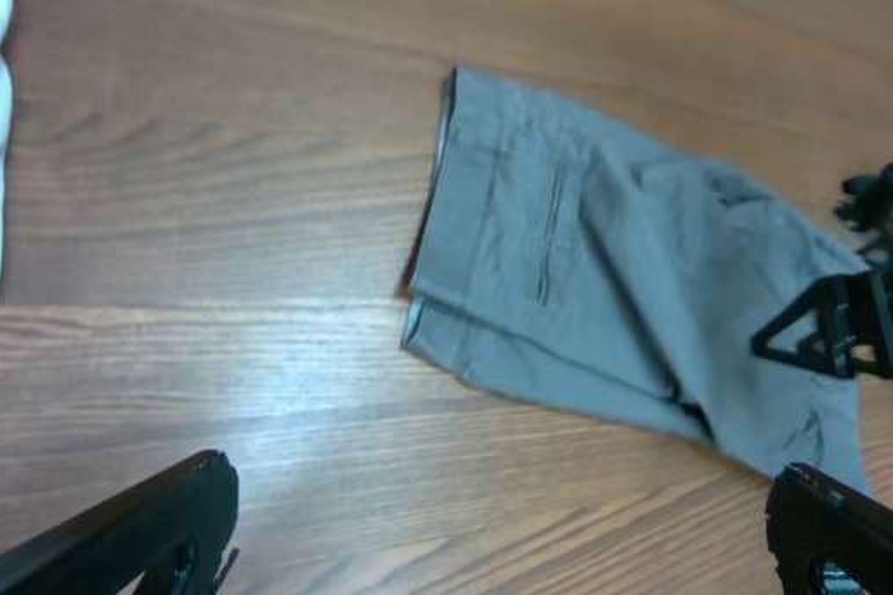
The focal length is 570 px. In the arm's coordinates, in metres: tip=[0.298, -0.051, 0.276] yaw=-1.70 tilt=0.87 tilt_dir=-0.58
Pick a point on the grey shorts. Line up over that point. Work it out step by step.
Grey shorts: pixel (618, 255)
Spot straight below the gripper: (282, 463)
Gap right in the picture ≈ 0.249 m
Gap up in the picture ≈ 0.172 m
Picture right, in the arm's axes = (cos(yaw), sin(yaw)) = (cos(-1.70), sin(-1.70)) = (-0.129, -0.992)
Picture up, in the arm's axes = (-sin(yaw), cos(yaw)) = (0.992, -0.129)
Move = gap right · picture right + gap up · picture up = 0.249 · (-0.129, -0.992) + 0.172 · (0.992, -0.129) = (0.139, -0.269) m
New position = tip + move = (0.298, -0.051) + (0.139, -0.269) = (0.437, -0.320) m
Length of the move = √(0.139² + (-0.269)²) = 0.303 m
Lined up already (within 0.02 m)? 0.303 ≥ 0.02, so no
